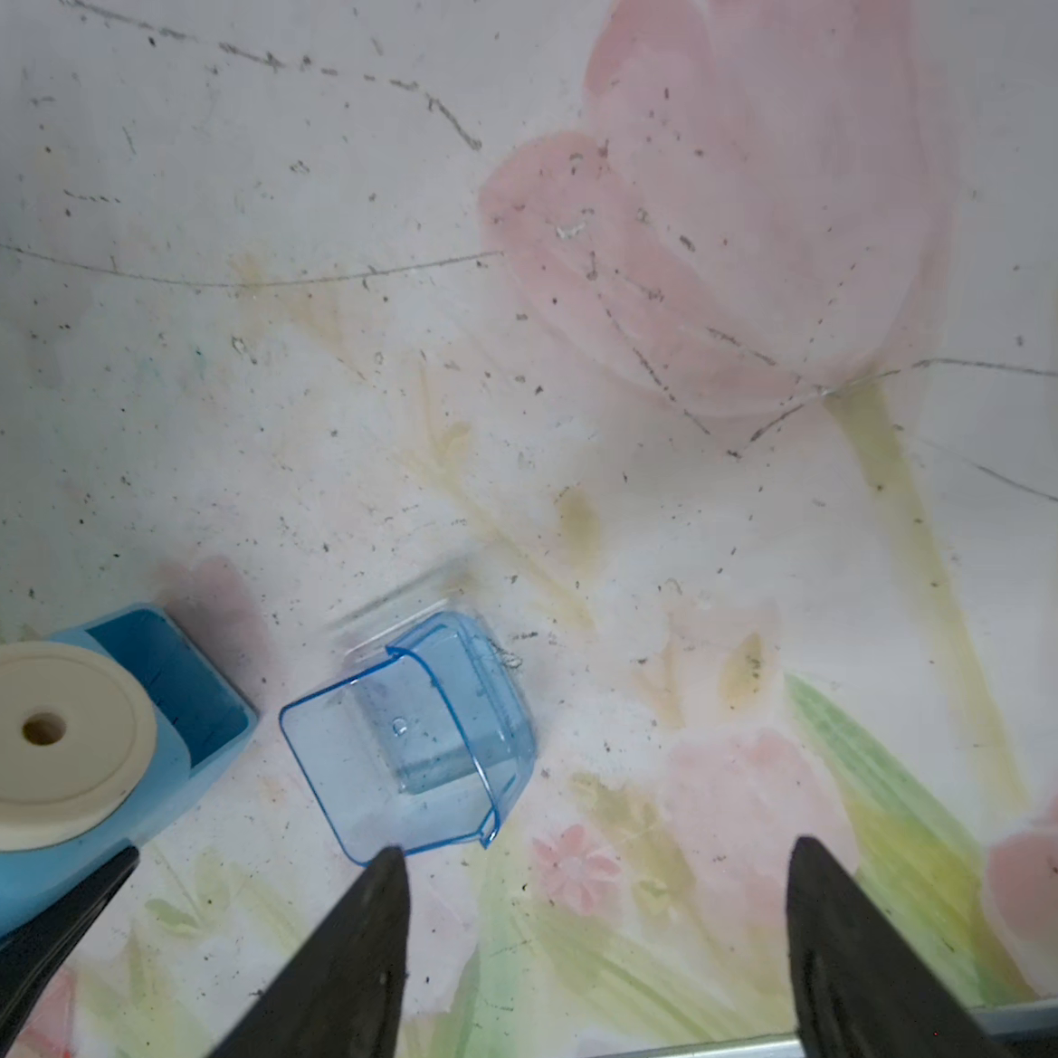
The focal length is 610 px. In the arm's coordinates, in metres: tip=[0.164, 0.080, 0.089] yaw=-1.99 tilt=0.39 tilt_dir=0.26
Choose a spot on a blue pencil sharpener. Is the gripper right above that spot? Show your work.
Blue pencil sharpener: at (66, 740)
Going straight down, the gripper lands at: (665, 678)
Offset right in the image ~ -0.140 m
Offset up in the image ~ -0.008 m
Image right, in the arm's axes = (cos(yaw), sin(yaw)) = (cos(-1.99), sin(-1.99)) = (-0.407, -0.913)
Image up, in the arm's axes = (-sin(yaw), cos(yaw)) = (0.913, -0.407)
Move = offset right * image right + offset up * image up = -0.140 * (-0.407, -0.913) + (-0.008) * (0.913, -0.407) = (0.050, 0.131) m
Target = tip + move = (0.164, 0.080) + (0.050, 0.131) = (0.214, 0.211) m
Length of the move = sqrt(0.050**2 + 0.131**2) = 0.140 m
Lined up (within 0.02 m)? 0.140 >= 0.02, so no
